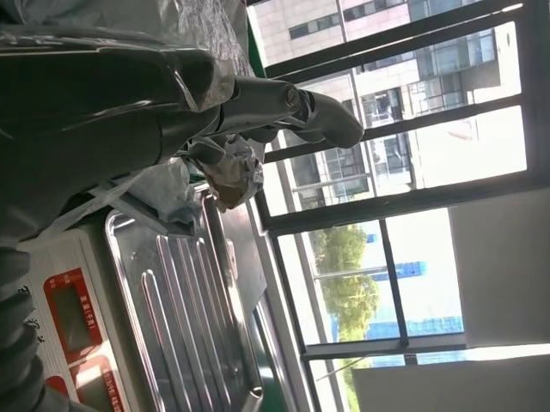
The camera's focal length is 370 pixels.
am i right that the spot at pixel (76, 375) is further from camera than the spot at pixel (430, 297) No
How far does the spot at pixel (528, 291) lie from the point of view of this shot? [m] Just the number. 2.29
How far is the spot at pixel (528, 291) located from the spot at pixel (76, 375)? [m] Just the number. 2.66
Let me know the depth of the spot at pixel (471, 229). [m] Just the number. 2.36
